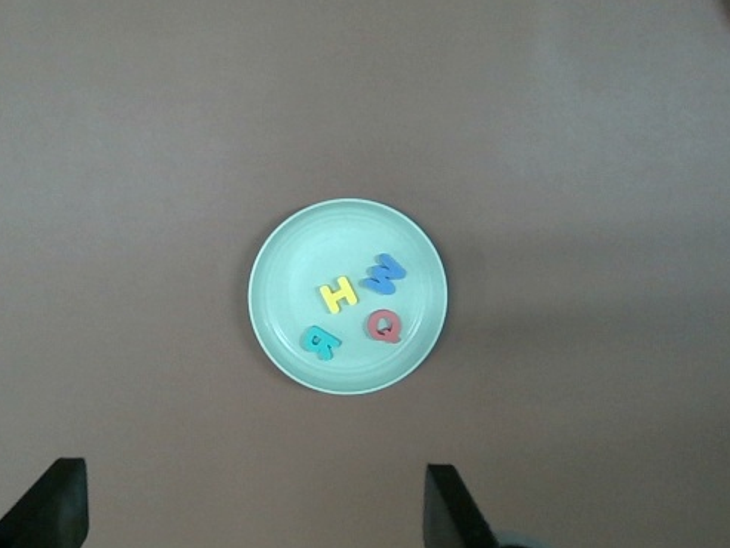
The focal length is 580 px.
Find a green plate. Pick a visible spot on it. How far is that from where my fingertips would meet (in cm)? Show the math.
Where the fingertips would meet: at (257, 492), depth ≈ 16.4 cm
Green plate: at (342, 351), depth ≈ 60.4 cm
Forward = object depth - fingertip depth = 60.4 - 16.4 = 44.0 cm
Right of the fingertips ≈ 6.2 cm
Down from the fingertips ≈ 1.7 cm
Total distance = √(forward² + right² + down²) = √(44.0² + 6.2² + 1.7²) = 44.5 cm
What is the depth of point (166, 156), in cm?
58.6
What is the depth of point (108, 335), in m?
0.61
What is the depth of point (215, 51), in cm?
57.4
